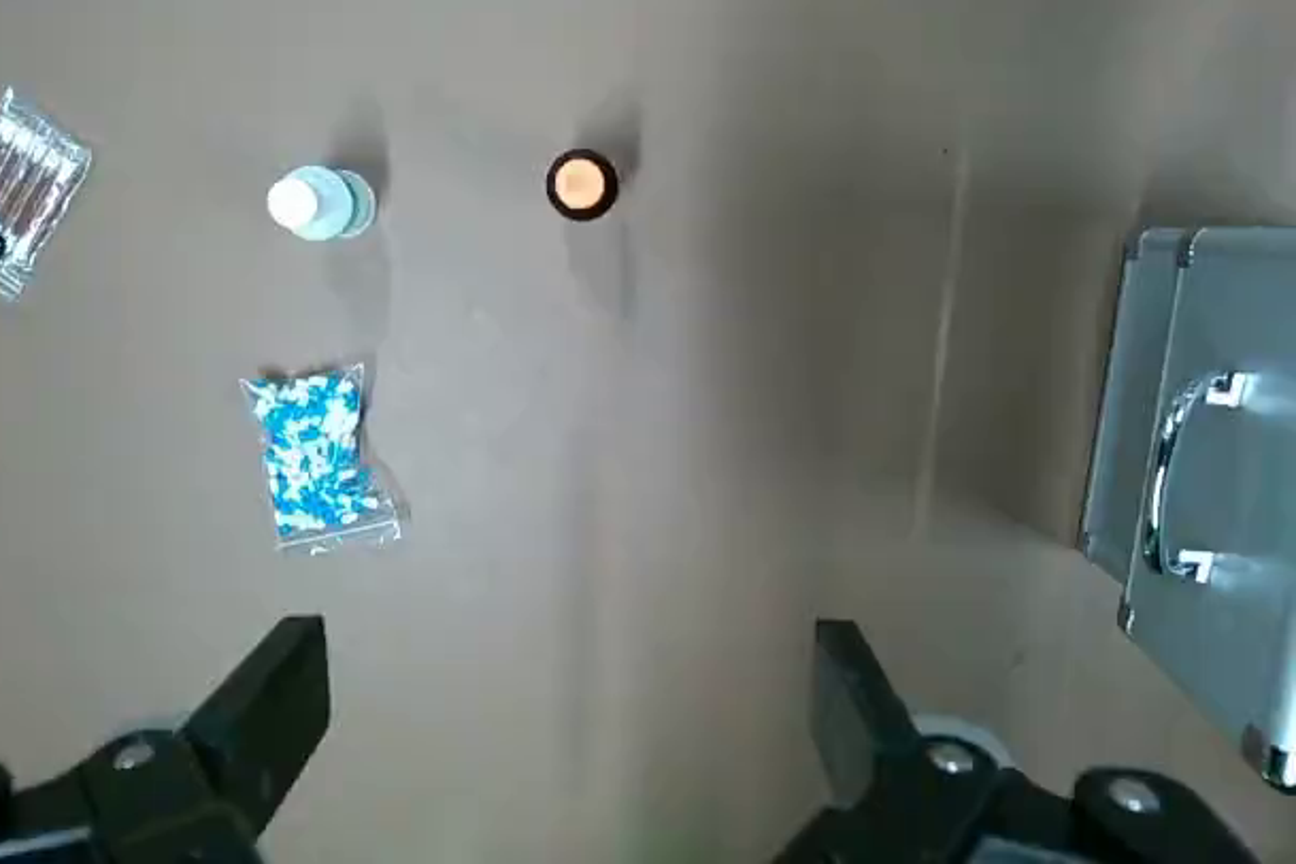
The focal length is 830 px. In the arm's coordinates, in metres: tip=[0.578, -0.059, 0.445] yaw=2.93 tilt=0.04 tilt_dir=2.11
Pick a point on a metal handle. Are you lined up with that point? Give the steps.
Metal handle: pixel (1218, 386)
Spot straight below the gripper: (599, 338)
Offset right in the picture ≈ 0.308 m
Offset up in the picture ≈ -0.002 m
Picture right, in the arm's axes = (cos(yaw), sin(yaw)) = (cos(2.93), sin(2.93)) = (-0.978, 0.210)
Picture up, in the arm's axes = (-sin(yaw), cos(yaw)) = (-0.210, -0.978)
Move = offset right × picture right + offset up × picture up = 0.308 × (-0.978, 0.210) + (-0.002) × (-0.210, -0.978) = (-0.301, 0.067) m
Target = tip + move = (0.578, -0.059) + (-0.301, 0.067) = (0.277, 0.008) m
Distance to move = √((-0.301)² + 0.067²) = 0.308 m
Lined up (within 0.02 m)? 0.308 ≥ 0.02, so no
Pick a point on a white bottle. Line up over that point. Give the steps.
White bottle: pixel (320, 203)
Spot straight below the gripper: (599, 338)
Offset right in the picture ≈ -0.164 m
Offset up in the picture ≈ 0.095 m
Picture right, in the arm's axes = (cos(yaw), sin(yaw)) = (cos(2.93), sin(2.93)) = (-0.978, 0.210)
Picture up, in the arm's axes = (-sin(yaw), cos(yaw)) = (-0.210, -0.978)
Move = offset right × picture right + offset up × picture up = -0.164 × (-0.978, 0.210) + 0.095 × (-0.210, -0.978) = (0.140, -0.127) m
Target = tip + move = (0.578, -0.059) + (0.140, -0.127) = (0.718, -0.186) m
Distance to move = √(0.140² + (-0.127)²) = 0.189 m
Lined up before the move (within 0.02 m)? 0.189 ≥ 0.02, so no
